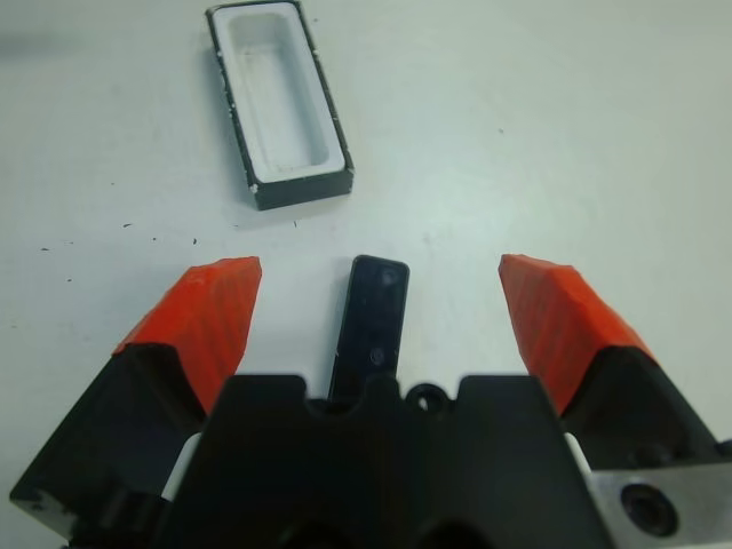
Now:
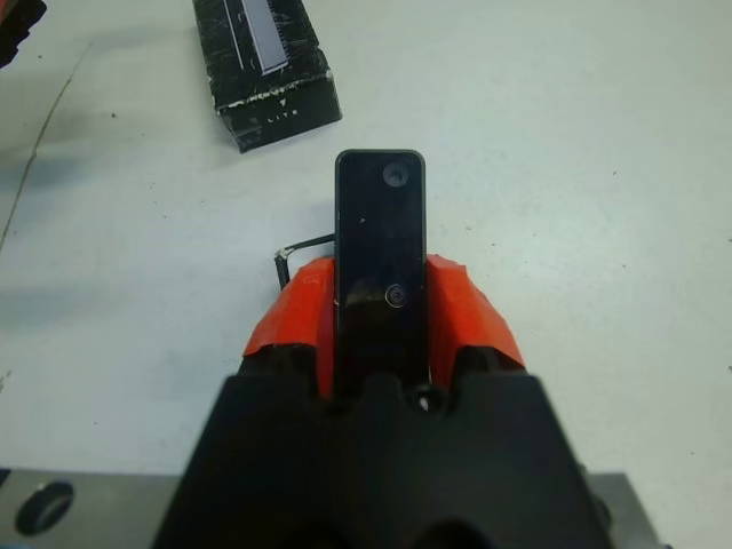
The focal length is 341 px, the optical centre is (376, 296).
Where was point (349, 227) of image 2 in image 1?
moved
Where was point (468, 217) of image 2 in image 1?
[359, 21]
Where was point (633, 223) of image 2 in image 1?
[467, 41]
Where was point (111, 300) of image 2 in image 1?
[58, 49]
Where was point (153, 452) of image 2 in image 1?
[104, 155]
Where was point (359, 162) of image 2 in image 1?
moved
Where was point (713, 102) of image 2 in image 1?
out of view
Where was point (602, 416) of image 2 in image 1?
[433, 148]
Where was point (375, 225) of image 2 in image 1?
moved
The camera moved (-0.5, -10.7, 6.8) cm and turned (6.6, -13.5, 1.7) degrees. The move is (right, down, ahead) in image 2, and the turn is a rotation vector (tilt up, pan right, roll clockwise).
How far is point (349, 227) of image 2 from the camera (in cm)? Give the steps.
In image 1: it moved, so can't triangulate
Depth by eye ≈ 11.3 cm
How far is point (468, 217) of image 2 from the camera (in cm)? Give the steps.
In image 1: (359, 21)
Lens distortion: small
Without the rotation = (359, 21) rotated by (-6.6, 13.5, -1.7) degrees = (431, 77)
Parallax in y = 77 − 217 = -140 px
Pixels from centre = 77 − 296 = -219 px
Depth = (focal length × move down − pixels from centre × move ahead) ÷ parallax = (341 × (-10.7) − (-219) × 6.8) ÷ (-140) = (-3648.7 − (-1489.2)) ÷ (-140) = -2159.5 ÷ (-140) = 15.4 cm
